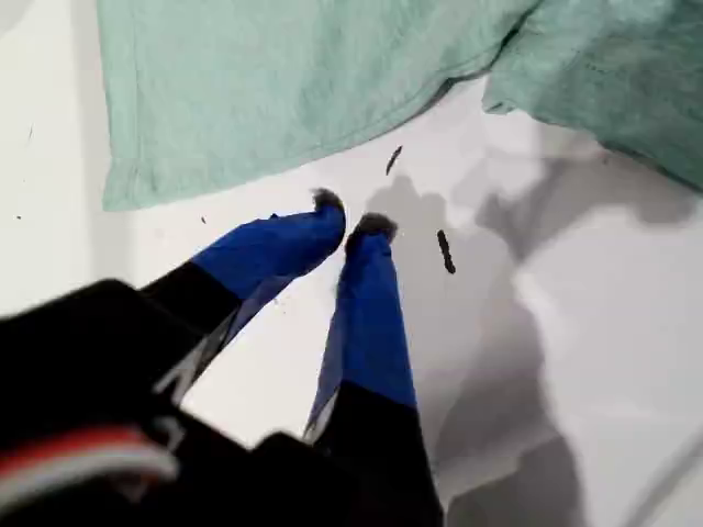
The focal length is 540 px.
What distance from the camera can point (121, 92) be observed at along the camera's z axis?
10.74 inches

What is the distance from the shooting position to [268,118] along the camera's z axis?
0.230m

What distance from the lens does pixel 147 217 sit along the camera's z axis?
272mm

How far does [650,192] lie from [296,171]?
0.434 feet

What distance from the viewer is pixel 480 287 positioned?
7.62 inches

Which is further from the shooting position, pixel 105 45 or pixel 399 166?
pixel 105 45

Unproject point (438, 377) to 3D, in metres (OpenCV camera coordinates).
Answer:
(0.035, 0.043, 0.204)

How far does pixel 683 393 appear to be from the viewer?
0.163 meters

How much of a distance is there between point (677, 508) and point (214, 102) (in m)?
0.232

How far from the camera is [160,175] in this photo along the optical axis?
266 mm

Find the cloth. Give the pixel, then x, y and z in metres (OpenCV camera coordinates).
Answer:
[286, 88], at (-0.026, -0.073, 0.224)

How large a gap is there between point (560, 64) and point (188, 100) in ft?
0.536

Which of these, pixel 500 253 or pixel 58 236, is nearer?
pixel 500 253

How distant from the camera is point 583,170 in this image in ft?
0.569

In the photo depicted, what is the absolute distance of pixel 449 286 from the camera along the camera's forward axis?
200 mm

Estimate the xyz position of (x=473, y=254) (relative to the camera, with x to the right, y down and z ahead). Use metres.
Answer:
(0.046, -0.004, 0.194)

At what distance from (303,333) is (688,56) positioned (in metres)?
0.166
